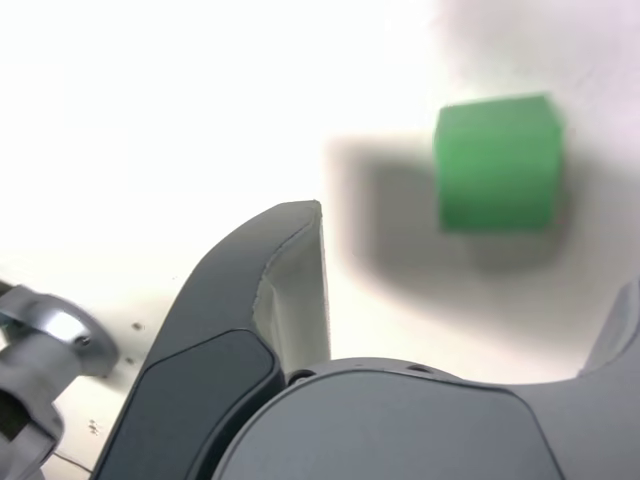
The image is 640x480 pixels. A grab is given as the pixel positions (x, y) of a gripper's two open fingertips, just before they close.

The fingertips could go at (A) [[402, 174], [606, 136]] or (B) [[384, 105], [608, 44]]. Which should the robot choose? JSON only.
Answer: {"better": "A", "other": "slips"}

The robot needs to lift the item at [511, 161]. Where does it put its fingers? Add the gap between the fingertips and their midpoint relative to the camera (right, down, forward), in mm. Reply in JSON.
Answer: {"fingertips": [[414, 159], [579, 150]], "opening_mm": 64, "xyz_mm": [74, -36, 164]}

